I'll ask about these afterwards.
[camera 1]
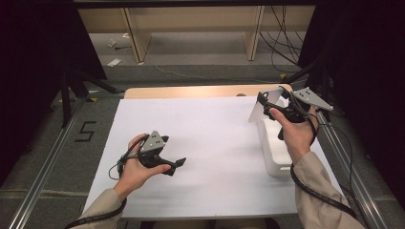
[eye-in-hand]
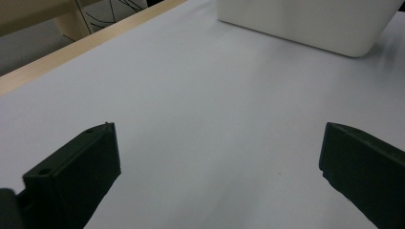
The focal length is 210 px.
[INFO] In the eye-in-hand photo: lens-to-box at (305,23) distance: 31 cm
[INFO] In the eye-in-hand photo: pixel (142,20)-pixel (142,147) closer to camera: pixel (142,147)
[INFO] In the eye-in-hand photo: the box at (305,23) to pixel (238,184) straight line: 27 cm
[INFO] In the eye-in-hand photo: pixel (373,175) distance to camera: 7 cm
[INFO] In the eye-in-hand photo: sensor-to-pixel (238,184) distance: 19 cm
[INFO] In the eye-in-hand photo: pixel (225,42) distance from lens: 36 cm
